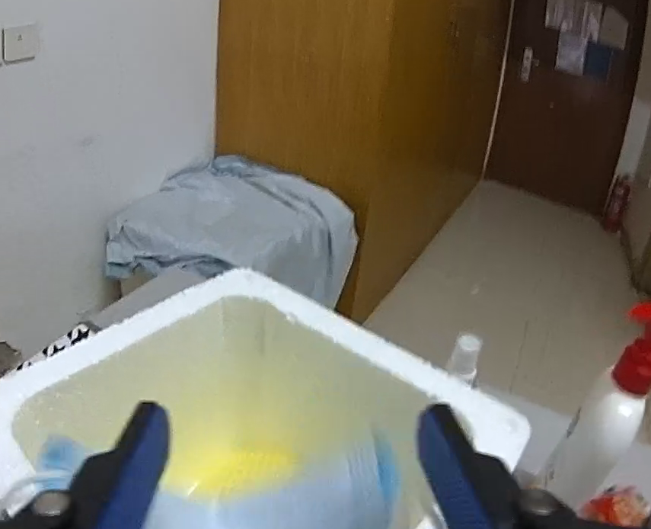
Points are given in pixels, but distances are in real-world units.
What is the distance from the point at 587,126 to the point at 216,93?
2.882 meters

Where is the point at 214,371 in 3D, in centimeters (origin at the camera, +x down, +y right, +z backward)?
(5.9, -6.1, -24.9)

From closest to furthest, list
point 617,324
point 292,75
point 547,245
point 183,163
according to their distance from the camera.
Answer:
point 292,75, point 183,163, point 617,324, point 547,245

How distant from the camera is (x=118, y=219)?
1208 millimetres

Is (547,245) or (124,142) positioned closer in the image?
(124,142)

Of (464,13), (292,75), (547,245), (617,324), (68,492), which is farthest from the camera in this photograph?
(547,245)

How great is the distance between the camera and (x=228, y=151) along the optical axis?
61.55 inches

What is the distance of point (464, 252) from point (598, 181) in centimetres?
167.4

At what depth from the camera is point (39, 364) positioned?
17.4 centimetres

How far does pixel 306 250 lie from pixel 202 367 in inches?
39.89

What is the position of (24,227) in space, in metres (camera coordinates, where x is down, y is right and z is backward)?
(-0.102, -0.747, -0.990)

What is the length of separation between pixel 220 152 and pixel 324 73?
1.637ft

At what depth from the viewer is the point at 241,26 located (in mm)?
1331

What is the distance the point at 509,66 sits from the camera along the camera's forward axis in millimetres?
3171

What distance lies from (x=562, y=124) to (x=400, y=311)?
7.703 feet

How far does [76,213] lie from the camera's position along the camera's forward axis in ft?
3.712

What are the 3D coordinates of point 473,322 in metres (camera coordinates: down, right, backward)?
(0.234, 0.623, -1.877)

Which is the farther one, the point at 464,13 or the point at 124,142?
the point at 464,13

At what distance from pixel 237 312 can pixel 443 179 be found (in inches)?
86.40

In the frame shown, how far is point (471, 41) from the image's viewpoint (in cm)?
204.7

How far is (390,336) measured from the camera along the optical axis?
1.730 meters

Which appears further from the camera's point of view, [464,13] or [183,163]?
[464,13]

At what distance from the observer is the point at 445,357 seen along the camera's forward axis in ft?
5.456
